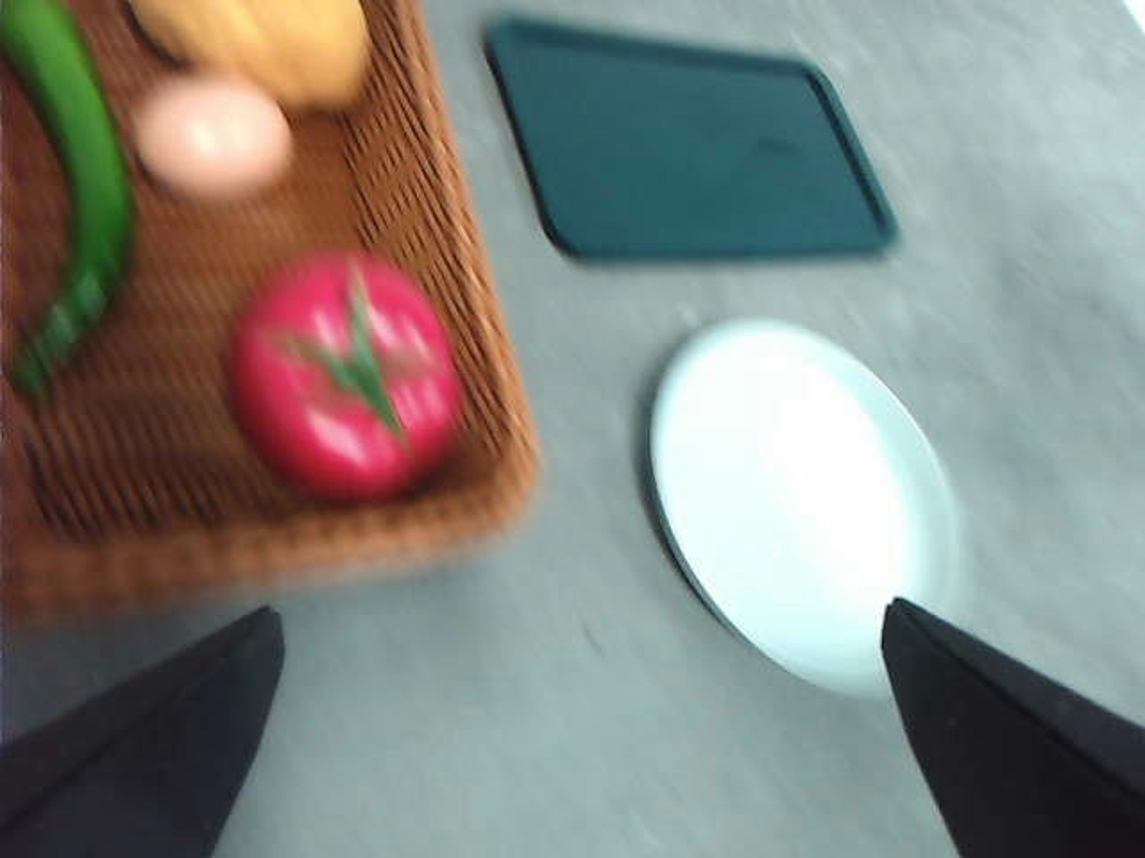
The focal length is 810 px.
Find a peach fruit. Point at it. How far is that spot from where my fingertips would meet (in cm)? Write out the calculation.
Where the fingertips would meet: pixel (592, 625), depth ≈ 12.3 cm
Peach fruit: pixel (213, 134), depth ≈ 32.2 cm
Forward = object depth - fingertip depth = 32.2 - 12.3 = 19.9 cm
Right of the fingertips ≈ -14.7 cm
Down from the fingertips ≈ -14.6 cm
Total distance = sqrt(forward^2 + right^2 + down^2) = sqrt(19.9^2 + (-14.7)^2 + (-14.6)^2) = 28.7 cm
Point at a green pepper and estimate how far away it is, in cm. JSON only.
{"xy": [81, 199], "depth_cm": 29.9}
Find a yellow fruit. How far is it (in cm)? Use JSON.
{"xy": [260, 42], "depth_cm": 33.3}
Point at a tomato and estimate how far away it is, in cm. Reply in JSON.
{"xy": [342, 370], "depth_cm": 27.5}
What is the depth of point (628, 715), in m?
0.345
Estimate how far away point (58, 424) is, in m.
0.292
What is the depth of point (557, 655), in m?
0.343
